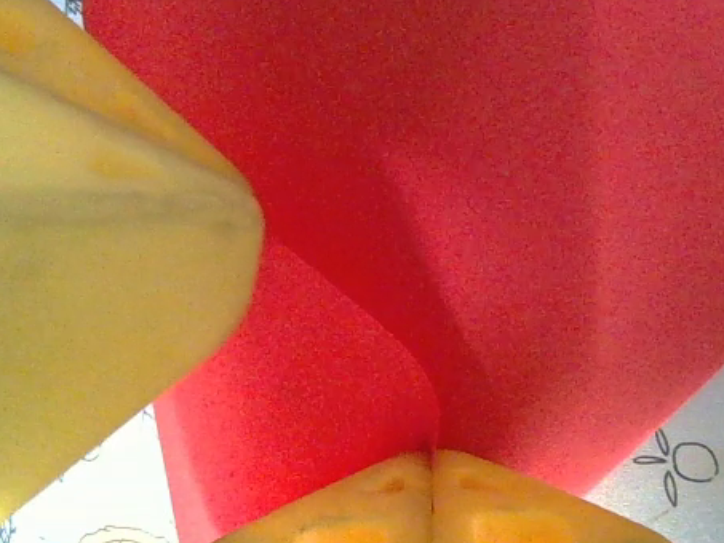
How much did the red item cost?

I can't tell its price from the photo.

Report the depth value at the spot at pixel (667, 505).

about 8.1 centimetres

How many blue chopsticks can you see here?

None

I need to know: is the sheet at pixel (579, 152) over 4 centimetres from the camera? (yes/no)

yes

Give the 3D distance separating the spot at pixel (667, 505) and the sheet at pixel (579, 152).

about 4.9 centimetres

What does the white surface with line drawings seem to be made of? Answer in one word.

Paper

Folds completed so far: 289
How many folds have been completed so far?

289 folds

